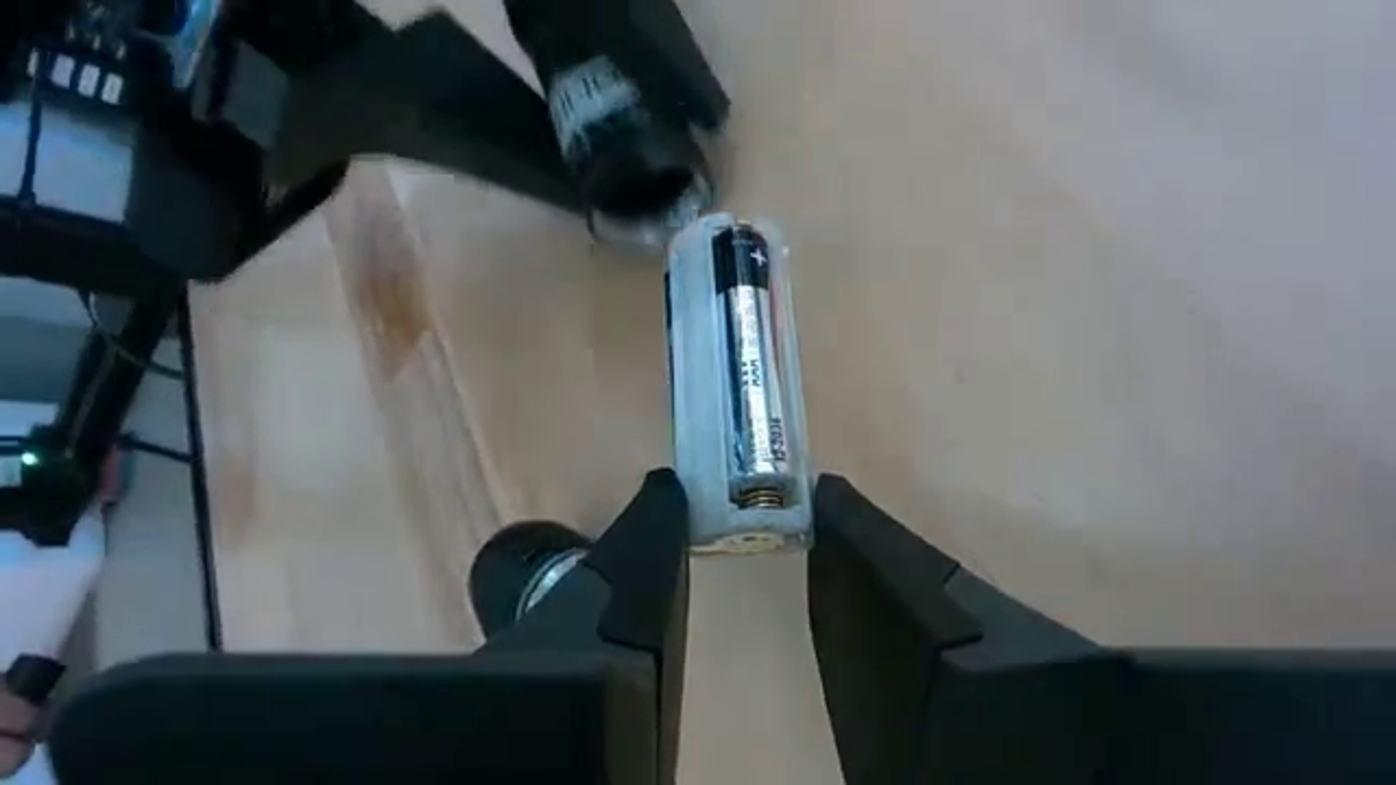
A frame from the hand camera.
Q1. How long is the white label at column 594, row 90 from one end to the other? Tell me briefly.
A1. About 17mm.

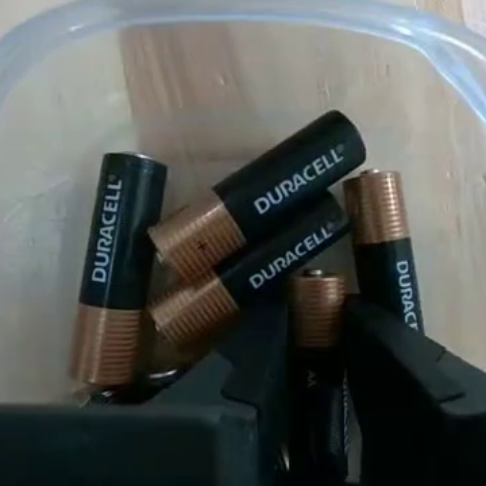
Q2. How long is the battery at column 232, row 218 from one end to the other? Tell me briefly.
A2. About 50mm.

